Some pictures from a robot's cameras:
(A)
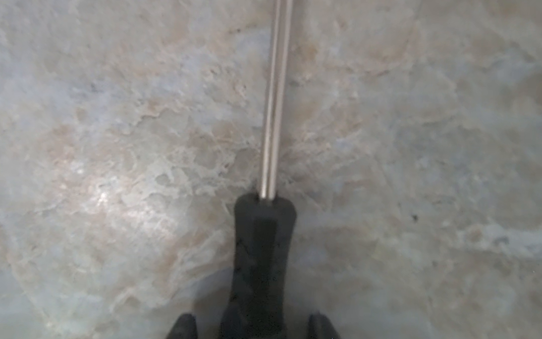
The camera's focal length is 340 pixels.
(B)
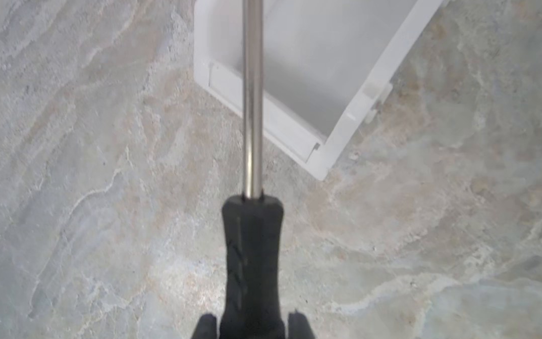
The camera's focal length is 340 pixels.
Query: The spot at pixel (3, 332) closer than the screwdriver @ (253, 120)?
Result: No
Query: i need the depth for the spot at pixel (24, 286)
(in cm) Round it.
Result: 34 centimeters from the camera.
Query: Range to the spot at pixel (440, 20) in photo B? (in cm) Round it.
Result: Somewhere near 24 centimeters.
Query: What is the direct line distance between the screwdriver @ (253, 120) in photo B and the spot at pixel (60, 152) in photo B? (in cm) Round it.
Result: The distance is about 31 centimeters.
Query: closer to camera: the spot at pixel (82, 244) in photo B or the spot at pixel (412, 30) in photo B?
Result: The spot at pixel (412, 30) in photo B, I think.
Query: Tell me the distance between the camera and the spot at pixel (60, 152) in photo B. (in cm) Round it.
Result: About 33 centimeters from the camera.
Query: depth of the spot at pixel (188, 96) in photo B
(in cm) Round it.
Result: It's roughly 29 centimeters from the lens.
